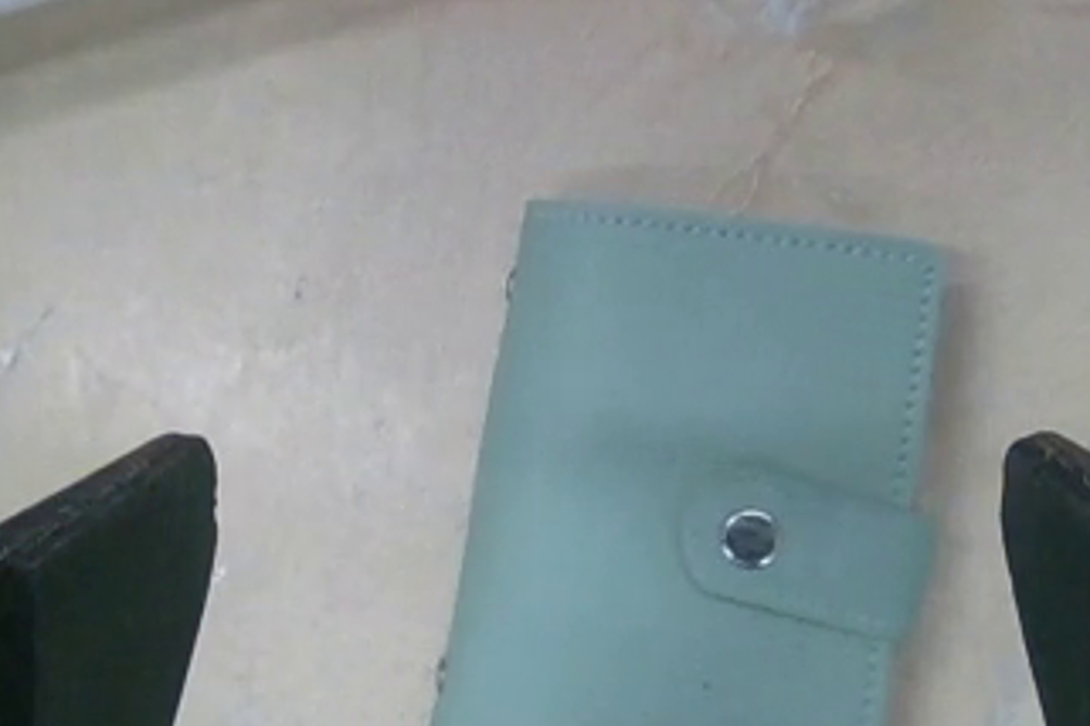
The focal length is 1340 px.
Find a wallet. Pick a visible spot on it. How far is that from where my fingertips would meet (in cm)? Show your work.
Where the fingertips would meet: at (606, 465), depth ≈ 15.0 cm
Wallet: at (697, 575), depth ≈ 23.7 cm
Forward = object depth − fingertip depth = 23.7 − 15.0 = 8.7 cm
Right of the fingertips ≈ 1.6 cm
Down from the fingertips ≈ 2.9 cm
Distance = √(forward² + right² + down²) = √(8.7² + 1.6² + 2.9²) = 9.3 cm
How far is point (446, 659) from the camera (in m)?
0.247
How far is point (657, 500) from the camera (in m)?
0.243
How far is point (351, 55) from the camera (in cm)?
26.1
